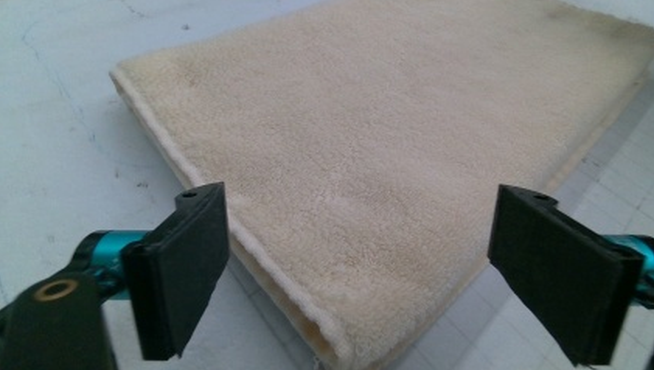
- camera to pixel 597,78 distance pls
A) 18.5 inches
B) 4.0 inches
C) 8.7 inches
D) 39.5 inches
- C) 8.7 inches
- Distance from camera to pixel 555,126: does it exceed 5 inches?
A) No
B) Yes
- B) Yes
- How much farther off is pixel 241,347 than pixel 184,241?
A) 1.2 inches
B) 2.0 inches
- B) 2.0 inches
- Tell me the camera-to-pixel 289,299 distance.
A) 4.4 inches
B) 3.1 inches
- A) 4.4 inches
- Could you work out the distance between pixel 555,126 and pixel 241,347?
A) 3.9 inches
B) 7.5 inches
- B) 7.5 inches
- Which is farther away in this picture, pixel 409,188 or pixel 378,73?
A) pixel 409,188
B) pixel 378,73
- B) pixel 378,73
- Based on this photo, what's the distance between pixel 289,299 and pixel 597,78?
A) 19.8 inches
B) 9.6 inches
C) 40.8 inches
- B) 9.6 inches
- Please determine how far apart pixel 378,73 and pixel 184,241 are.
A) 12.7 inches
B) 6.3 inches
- B) 6.3 inches
